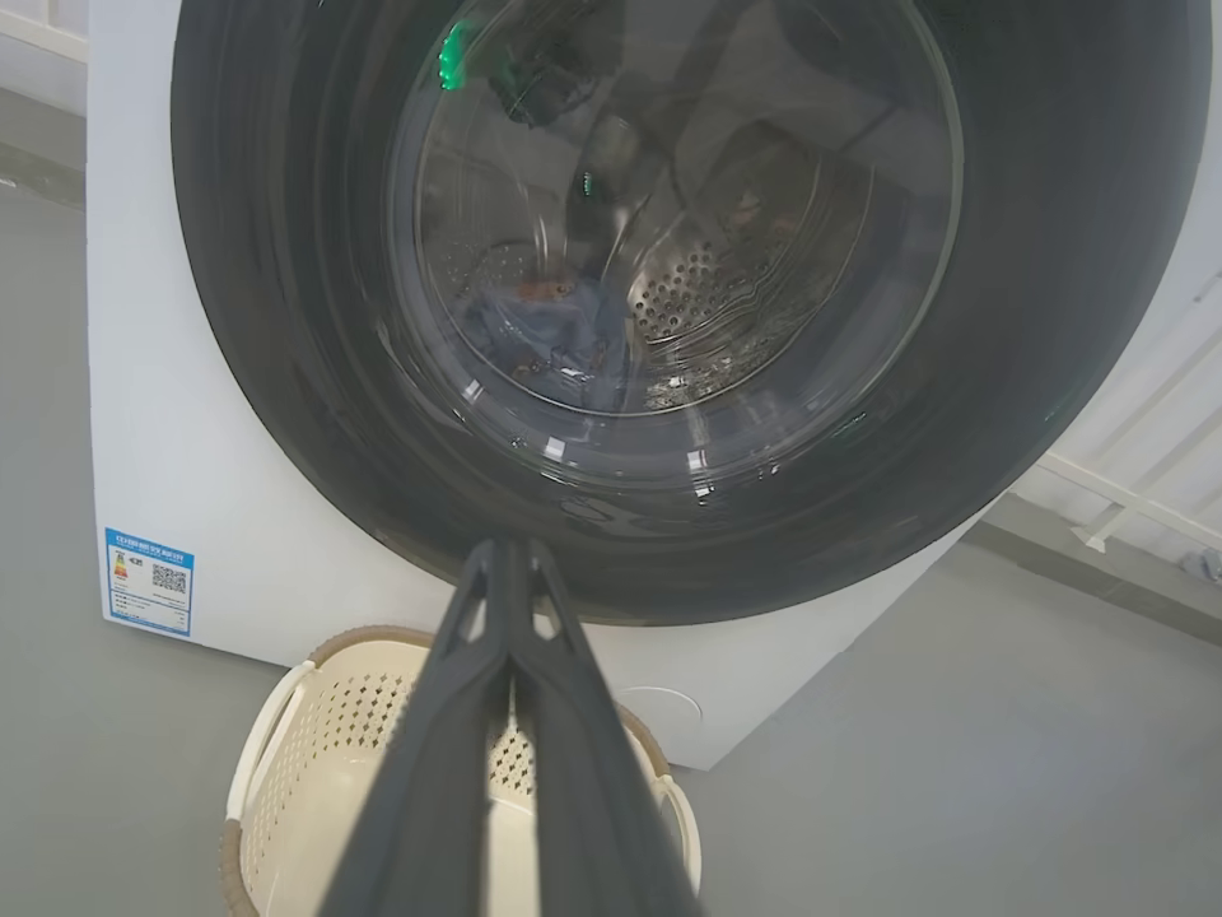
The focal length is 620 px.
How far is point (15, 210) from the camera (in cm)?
91.0
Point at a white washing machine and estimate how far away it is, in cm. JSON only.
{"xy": [791, 358], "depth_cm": 38.8}
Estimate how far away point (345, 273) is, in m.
0.322
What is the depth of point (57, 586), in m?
0.528
